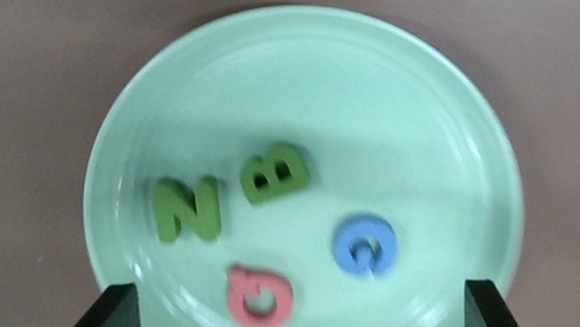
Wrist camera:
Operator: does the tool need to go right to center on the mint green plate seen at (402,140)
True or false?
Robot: true
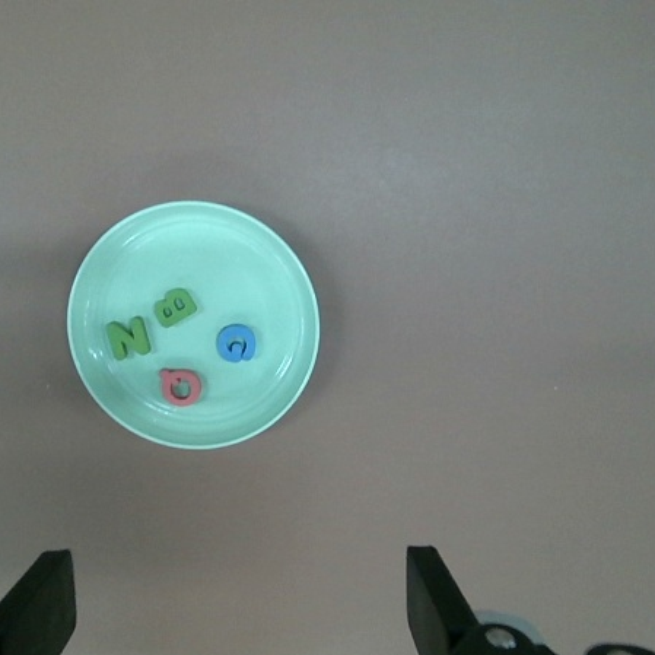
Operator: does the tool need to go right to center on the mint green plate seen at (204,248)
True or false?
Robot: false
